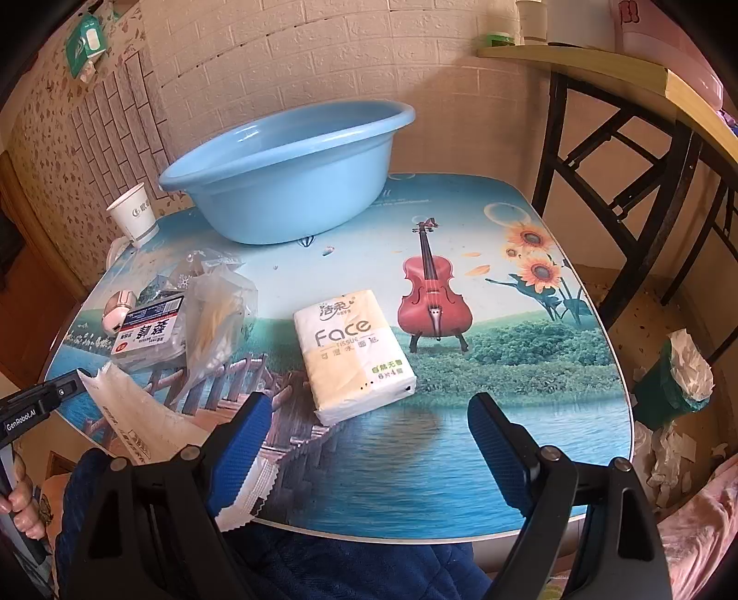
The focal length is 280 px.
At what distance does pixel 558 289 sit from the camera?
175 millimetres

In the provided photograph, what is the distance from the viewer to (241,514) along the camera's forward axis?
0.311 feet

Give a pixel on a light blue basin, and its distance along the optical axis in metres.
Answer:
[286,185], 0.177 metres

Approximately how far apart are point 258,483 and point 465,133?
77.9 cm

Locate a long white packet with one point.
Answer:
(139, 416)

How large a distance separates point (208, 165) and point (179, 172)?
5.8cm

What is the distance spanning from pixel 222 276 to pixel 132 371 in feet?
0.409

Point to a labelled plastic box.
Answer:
(148,333)

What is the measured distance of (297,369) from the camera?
0.156 m

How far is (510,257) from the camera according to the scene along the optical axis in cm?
20.2

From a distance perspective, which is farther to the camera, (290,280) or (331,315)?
(290,280)

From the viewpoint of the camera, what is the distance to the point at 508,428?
81mm

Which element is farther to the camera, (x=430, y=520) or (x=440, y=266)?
(x=440, y=266)

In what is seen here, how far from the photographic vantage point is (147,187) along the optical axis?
0.738 metres

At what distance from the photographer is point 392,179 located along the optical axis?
1.026 feet

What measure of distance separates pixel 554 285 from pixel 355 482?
187mm

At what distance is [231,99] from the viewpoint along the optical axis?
0.528 metres

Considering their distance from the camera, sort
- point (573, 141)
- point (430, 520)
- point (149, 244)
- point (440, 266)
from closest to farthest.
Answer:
1. point (430, 520)
2. point (440, 266)
3. point (149, 244)
4. point (573, 141)

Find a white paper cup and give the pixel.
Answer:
(134, 217)

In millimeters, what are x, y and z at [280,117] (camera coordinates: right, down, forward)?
(-120, -270, 298)

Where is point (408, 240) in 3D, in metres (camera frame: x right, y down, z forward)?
(0.032, -0.063, 0.225)
